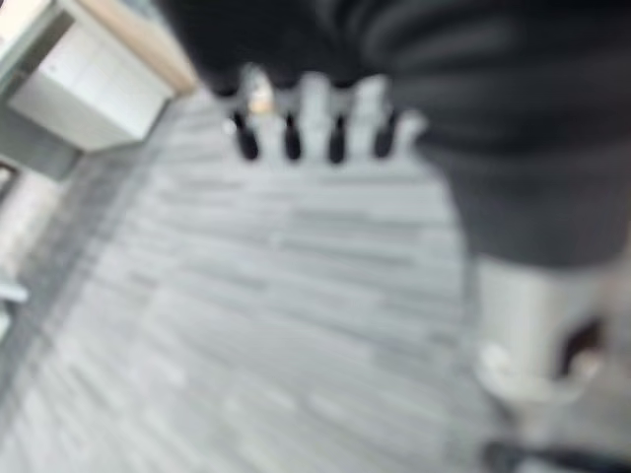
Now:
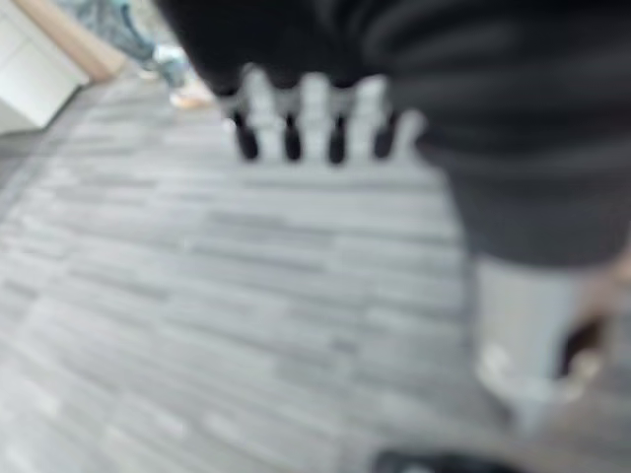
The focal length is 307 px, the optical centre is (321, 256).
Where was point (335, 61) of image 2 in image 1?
on the gripper
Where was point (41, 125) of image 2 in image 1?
[140, 137]
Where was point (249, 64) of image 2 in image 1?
on the gripper
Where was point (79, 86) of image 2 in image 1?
[167, 99]
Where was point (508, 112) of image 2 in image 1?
on the gripper
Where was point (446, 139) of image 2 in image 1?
on the gripper
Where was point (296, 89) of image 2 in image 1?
on the gripper
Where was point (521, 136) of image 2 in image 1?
on the gripper
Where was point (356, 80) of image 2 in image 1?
on the gripper
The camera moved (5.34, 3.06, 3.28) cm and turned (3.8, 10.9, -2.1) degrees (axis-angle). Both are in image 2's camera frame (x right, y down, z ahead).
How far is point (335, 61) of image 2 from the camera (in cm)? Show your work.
Match in image 1: it moves with the camera, so can't triangulate
Depth ≈ 8.6 cm
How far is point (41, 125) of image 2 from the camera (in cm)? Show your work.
Match in image 1: (140, 137)
Lens distortion: small
Corrected for the turn = (140, 137) rotated by (-3.8, -10.9, 2.1) degrees = (62, 136)
Parallax in x = 62 - 41 = 21 px
Pixels from centre = 62 - 321 = -259 px
Depth = (focal length · move right - pixels from centre · move ahead) / parallax = (307 · 5.34 - (-259) · 3.28) / 21 = (1639.38 - (-849.52)) / 21 = 2488.9 / 21 = 118.5 cm
